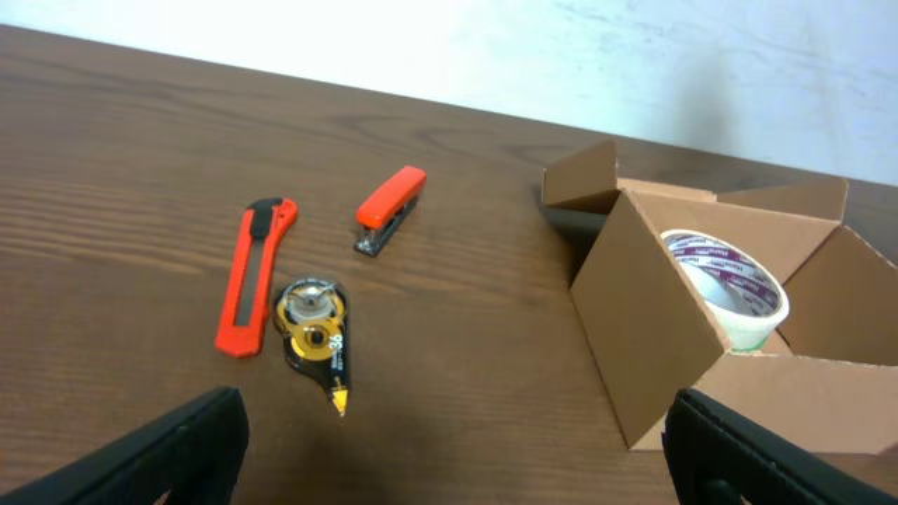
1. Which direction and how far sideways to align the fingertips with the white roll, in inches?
Should be 7.9 in right.
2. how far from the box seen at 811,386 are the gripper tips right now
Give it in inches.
Distance is 9.5 in.
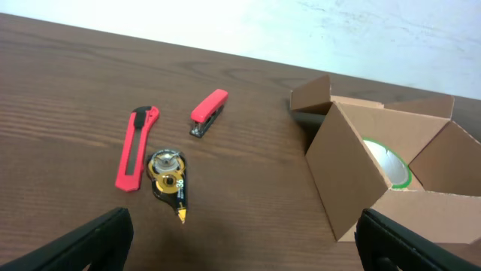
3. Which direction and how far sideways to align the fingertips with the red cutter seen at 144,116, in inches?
Should be 5.4 in left.
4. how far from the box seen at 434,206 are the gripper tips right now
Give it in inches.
Distance is 9.4 in.
